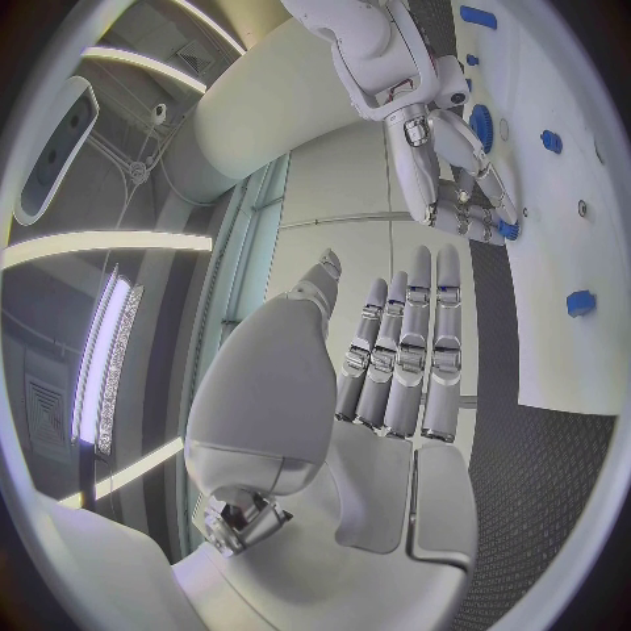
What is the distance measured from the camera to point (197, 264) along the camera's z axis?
62.58 inches

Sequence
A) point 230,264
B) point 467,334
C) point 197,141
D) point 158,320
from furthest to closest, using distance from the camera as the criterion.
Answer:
point 230,264 > point 158,320 > point 197,141 > point 467,334

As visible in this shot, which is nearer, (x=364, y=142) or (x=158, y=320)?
(x=364, y=142)

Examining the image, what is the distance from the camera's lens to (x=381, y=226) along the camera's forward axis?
0.909 m

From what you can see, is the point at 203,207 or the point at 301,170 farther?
the point at 203,207

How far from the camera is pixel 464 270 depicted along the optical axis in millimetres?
689

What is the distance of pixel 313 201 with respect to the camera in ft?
3.720

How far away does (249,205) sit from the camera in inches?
74.41

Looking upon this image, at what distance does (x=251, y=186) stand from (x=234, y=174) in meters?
0.635

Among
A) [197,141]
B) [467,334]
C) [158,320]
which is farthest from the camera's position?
[158,320]

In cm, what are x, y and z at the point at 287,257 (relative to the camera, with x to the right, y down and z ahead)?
(-21.2, -33.5, 117.2)

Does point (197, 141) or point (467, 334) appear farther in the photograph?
point (197, 141)

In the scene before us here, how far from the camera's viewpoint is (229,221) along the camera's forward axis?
1.663 m

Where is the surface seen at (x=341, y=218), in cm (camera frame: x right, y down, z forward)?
(13.8, -49.0, 102.3)

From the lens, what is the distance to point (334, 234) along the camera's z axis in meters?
1.035

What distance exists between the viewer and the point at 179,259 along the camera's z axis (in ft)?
4.876

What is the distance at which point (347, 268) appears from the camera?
0.973 metres

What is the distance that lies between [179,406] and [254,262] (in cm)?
148.1

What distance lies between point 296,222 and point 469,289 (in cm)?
109.7

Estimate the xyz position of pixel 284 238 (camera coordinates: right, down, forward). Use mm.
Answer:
(-239, -454, 1203)

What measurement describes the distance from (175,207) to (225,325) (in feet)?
3.853

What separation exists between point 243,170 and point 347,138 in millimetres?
870

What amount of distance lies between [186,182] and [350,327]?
1688mm
